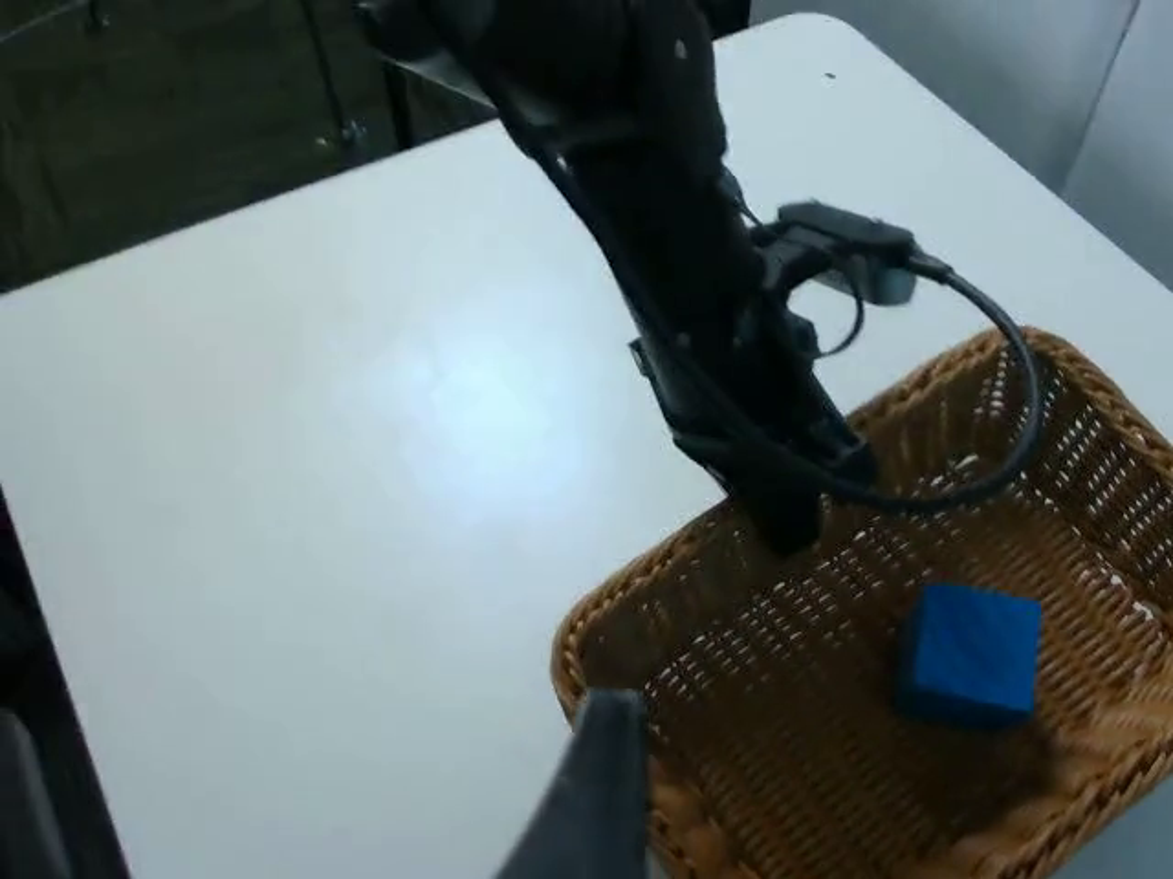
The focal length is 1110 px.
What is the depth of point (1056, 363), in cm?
55.8
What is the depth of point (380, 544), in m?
0.608
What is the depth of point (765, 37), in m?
0.881
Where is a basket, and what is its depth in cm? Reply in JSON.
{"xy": [789, 770], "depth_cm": 52.6}
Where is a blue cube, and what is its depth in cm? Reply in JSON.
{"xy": [966, 640], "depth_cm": 50.7}
